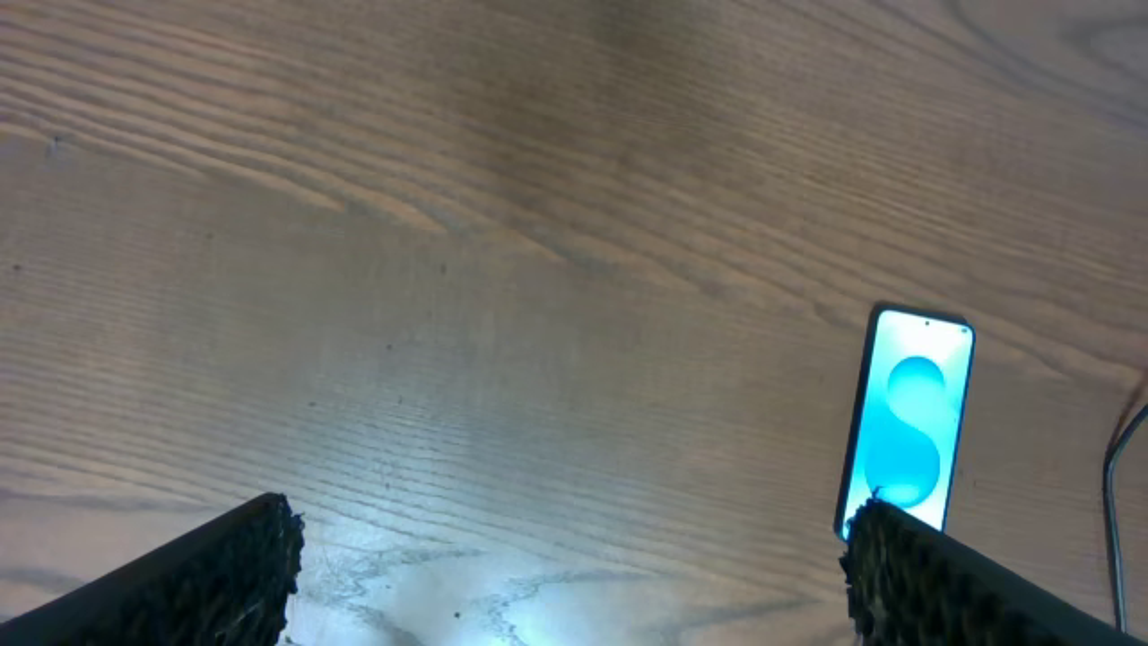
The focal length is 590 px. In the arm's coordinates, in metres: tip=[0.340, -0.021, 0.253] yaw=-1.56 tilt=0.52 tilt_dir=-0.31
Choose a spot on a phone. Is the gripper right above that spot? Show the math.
Phone: at (919, 341)
Going straight down, the gripper lands at: (498, 392)
Offset right in the image ≈ 0.277 m
Offset up in the image ≈ 0.035 m
Image right, in the arm's axes = (cos(yaw), sin(yaw)) = (cos(-1.56), sin(-1.56)) = (0.011, -1.000)
Image up, in the arm's axes = (-sin(yaw), cos(yaw)) = (1.000, 0.011)
Move = offset right × image right + offset up × image up = 0.277 × (0.011, -1.000) + 0.035 × (1.000, 0.011) = (0.038, -0.277) m
New position = tip + move = (0.340, -0.021) + (0.038, -0.277) = (0.378, -0.298) m
Distance to move = √(0.038² + (-0.277)²) = 0.280 m
Lined up (within 0.02 m)? 0.280 ≥ 0.02, so no
